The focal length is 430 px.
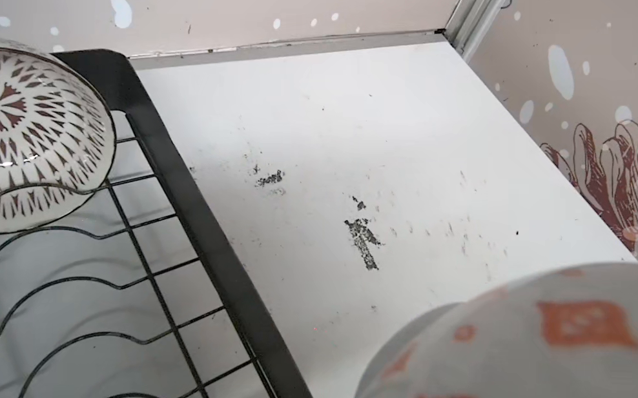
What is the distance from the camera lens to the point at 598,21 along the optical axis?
50.5 centimetres

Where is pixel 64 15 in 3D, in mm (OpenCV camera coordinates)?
(-220, -146, 385)

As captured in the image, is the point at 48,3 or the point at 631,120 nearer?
the point at 48,3

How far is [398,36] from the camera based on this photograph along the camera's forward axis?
0.595 m

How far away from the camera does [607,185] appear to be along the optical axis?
53.1 cm

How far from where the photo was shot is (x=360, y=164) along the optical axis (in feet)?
1.349

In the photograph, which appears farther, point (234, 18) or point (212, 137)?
point (234, 18)

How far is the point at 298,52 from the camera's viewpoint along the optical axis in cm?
49.5

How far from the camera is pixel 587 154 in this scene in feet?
1.784

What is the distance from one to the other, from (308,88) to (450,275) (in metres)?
0.225

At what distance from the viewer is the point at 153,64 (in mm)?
433

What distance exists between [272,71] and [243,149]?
111mm

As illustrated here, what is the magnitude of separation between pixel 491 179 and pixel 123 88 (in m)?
0.353

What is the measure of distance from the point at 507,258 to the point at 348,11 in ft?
1.084

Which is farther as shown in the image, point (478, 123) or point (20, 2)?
point (478, 123)

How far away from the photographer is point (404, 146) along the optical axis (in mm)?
446

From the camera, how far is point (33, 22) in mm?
377

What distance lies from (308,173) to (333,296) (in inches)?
4.41

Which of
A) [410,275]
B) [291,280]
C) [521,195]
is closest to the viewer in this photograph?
[291,280]

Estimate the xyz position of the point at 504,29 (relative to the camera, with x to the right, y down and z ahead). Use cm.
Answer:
(25.3, -21.5, 60.8)

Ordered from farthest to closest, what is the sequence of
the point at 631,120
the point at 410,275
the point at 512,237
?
1. the point at 631,120
2. the point at 512,237
3. the point at 410,275

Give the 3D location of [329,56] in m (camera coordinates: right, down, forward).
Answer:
(0.012, -0.148, 0.500)

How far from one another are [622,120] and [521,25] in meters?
0.174
